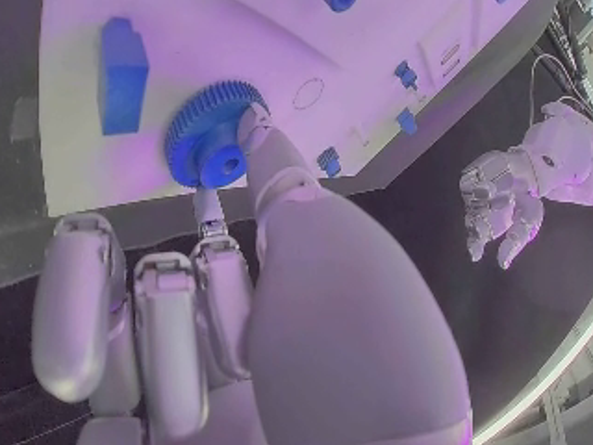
Looking at this picture, how long is the blue block? Spell it out.
Thirty-one millimetres.
Who is nearer to the camera, the gear or the blue block?
The blue block.
